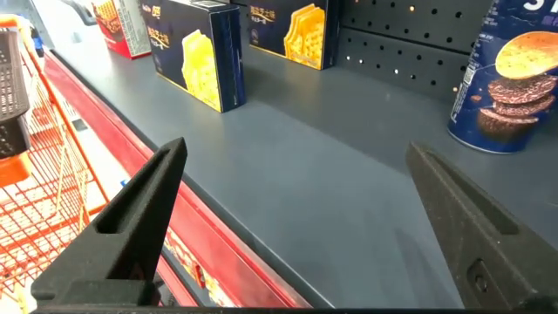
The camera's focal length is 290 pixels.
camera to the surface at (241,152) distance pls
0.283m

For this photo, is the grey shelf at (330,182) or the surface at (408,97) closer to the camera?
the grey shelf at (330,182)

Camera-to-surface at (257,87) range?
0.390m

Could you estimate how far the surface at (294,243) is from the camera?
0.205m

Give the depth of the surface at (265,201) relative to the camera.
0.235m

What's the distance from my viewpoint to the surface at (454,207)?
0.090m

What distance separates the surface at (408,97) from the grey shelf at (330,182)?
0.190m

